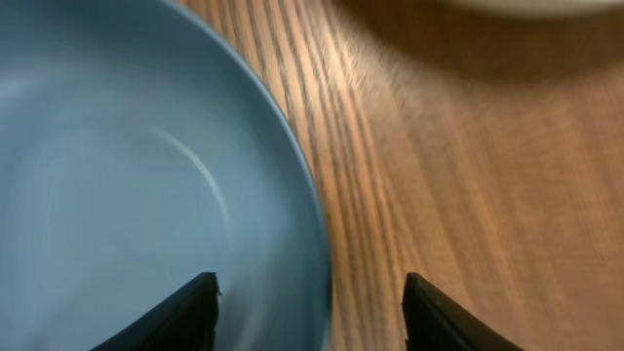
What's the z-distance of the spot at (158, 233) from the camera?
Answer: Roughly 5.4 inches.
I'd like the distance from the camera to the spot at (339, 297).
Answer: Somewhere near 5.5 inches.
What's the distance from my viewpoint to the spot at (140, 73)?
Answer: I'd estimate 5.4 inches.
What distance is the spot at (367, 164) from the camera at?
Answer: Maybe 5.4 inches.
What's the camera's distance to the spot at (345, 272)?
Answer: Roughly 5.5 inches.
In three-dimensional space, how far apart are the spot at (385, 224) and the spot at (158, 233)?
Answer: They're about 3.9 inches apart.
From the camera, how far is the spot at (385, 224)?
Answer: 5.4 inches or so.
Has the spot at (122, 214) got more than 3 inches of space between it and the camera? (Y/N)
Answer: Y
